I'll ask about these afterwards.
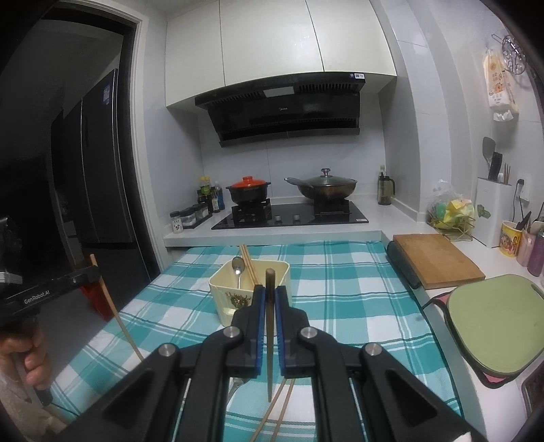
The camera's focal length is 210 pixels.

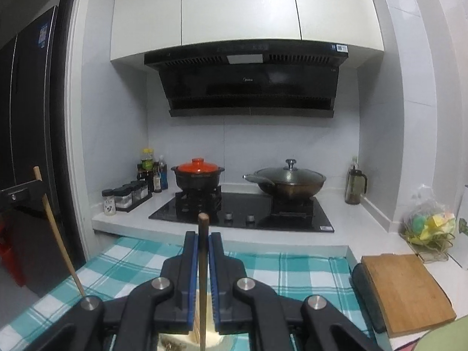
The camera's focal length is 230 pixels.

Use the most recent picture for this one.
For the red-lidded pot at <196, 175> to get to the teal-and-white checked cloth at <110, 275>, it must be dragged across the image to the left.
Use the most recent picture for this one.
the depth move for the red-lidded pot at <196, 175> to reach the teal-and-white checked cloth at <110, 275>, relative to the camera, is closer
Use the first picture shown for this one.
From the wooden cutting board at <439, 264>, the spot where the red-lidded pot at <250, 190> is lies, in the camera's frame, 56 centimeters left, 31 centimeters up and 65 centimeters forward.
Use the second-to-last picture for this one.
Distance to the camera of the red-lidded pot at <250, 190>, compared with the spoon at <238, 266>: farther.
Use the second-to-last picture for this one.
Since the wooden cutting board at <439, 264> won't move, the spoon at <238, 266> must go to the right in the image to meet it.
